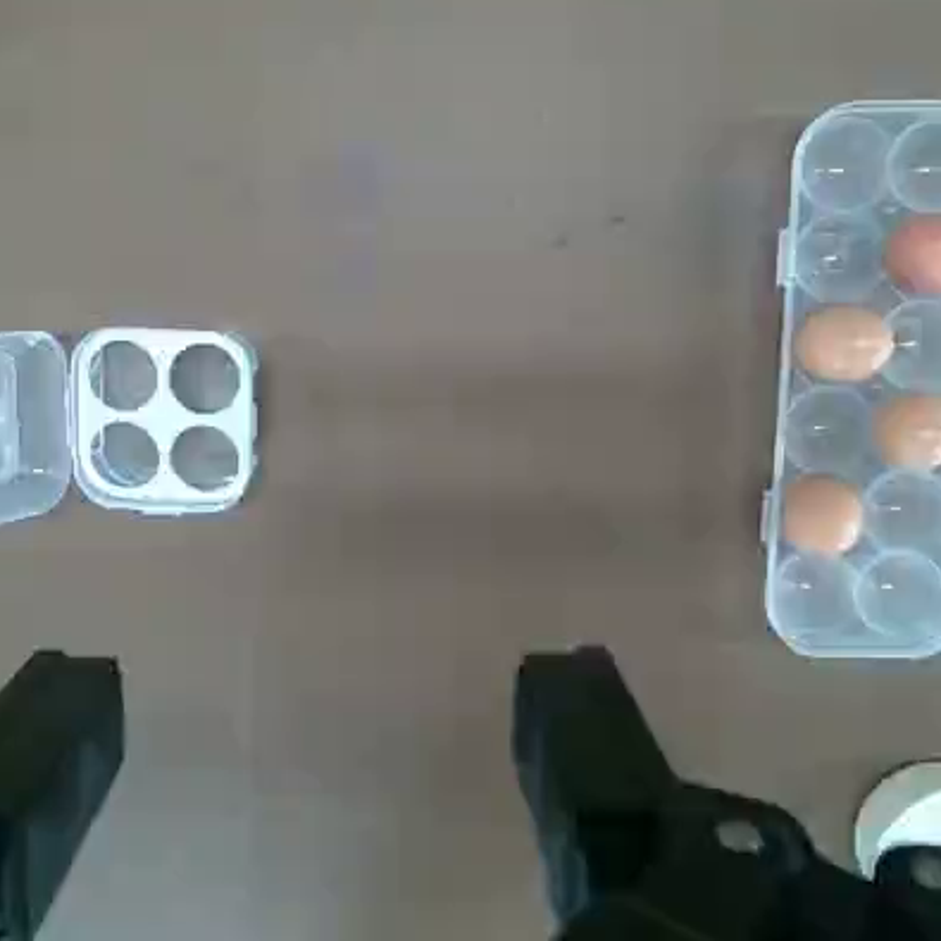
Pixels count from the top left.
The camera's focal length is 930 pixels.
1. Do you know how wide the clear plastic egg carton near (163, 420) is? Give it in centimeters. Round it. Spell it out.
Ten centimetres.
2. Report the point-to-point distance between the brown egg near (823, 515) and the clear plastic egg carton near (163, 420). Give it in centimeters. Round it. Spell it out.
Thirty-six centimetres.
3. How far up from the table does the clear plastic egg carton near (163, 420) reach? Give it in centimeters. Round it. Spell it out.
Three centimetres.
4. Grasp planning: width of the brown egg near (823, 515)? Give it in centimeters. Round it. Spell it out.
Four centimetres.
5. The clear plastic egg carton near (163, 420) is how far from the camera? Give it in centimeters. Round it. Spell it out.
Fifty-two centimetres.
